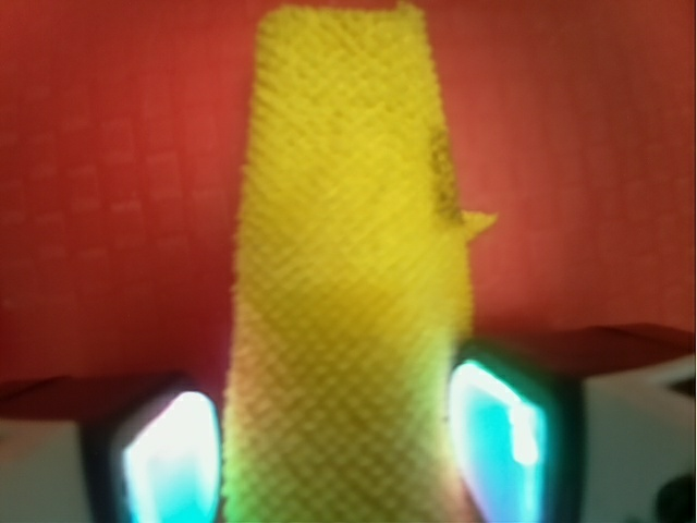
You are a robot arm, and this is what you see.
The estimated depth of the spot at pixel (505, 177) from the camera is 3 inches.
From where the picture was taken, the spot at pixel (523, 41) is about 3 inches away.
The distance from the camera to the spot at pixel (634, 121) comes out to 3 inches.
